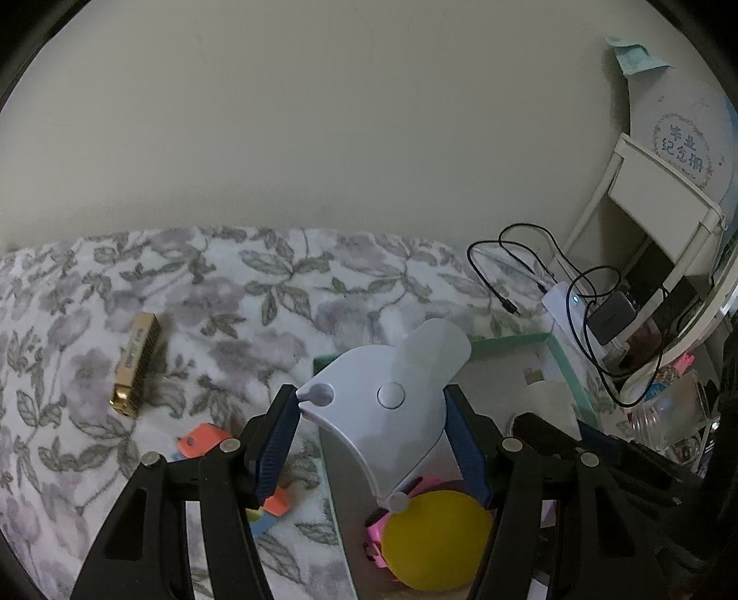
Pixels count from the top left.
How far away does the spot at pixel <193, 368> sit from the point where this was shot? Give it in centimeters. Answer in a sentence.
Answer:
The distance between the lens and the spot at pixel <193, 368> is 17 cm.
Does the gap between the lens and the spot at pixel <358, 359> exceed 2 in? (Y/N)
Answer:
Y.
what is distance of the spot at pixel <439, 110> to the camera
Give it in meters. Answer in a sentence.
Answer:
Relative to the camera, the spot at pixel <439, 110> sits at a depth of 0.25 m.
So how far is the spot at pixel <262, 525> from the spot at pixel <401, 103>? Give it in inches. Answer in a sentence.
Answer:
In the real scene, the spot at pixel <262, 525> and the spot at pixel <401, 103> are separated by 15 in, point to point.
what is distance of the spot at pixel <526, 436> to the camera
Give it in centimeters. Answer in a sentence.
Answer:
The spot at pixel <526, 436> appears at a camera distance of 13 cm.
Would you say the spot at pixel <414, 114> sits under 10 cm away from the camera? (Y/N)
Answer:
N.
